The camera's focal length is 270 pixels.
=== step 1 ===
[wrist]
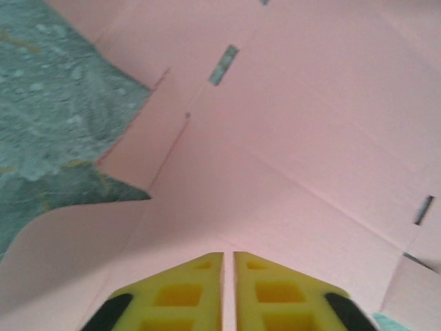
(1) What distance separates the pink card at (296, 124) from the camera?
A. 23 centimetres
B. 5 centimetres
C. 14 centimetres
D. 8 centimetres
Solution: C
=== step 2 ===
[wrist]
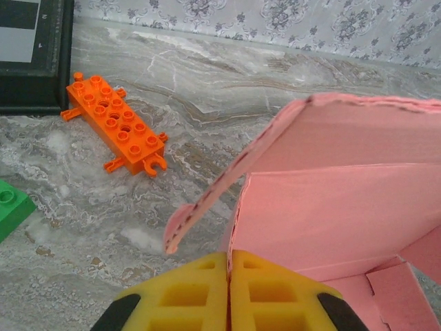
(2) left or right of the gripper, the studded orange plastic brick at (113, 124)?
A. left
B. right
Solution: A
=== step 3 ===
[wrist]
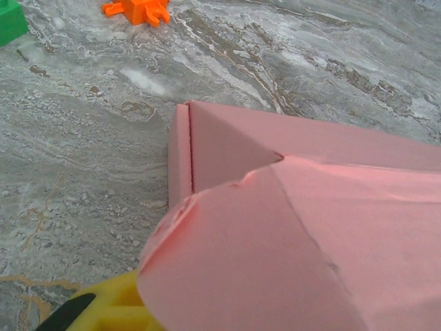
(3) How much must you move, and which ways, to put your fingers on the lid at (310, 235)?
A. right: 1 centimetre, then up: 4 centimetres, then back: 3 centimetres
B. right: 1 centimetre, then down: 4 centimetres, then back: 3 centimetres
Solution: A
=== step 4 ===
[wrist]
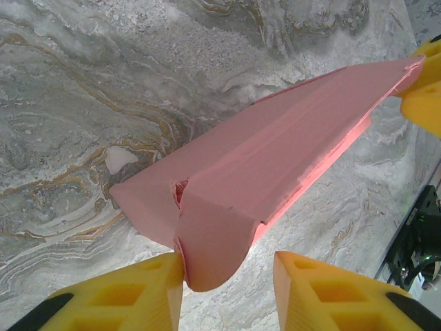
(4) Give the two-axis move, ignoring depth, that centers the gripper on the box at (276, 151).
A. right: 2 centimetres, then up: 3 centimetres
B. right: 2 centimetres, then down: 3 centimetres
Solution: A
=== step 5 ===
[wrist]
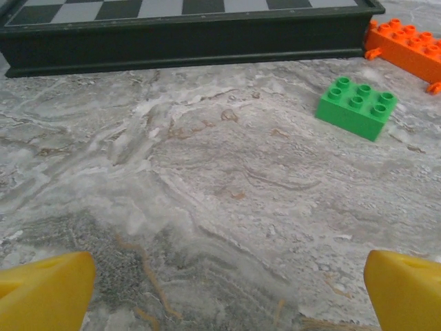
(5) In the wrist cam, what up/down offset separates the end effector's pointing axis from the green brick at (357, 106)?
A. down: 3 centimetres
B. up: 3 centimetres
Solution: B
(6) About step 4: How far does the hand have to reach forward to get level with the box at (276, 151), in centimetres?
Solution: 2 centimetres
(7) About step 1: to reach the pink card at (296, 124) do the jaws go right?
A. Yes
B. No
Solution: A
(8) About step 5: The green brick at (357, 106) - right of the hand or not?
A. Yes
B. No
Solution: A
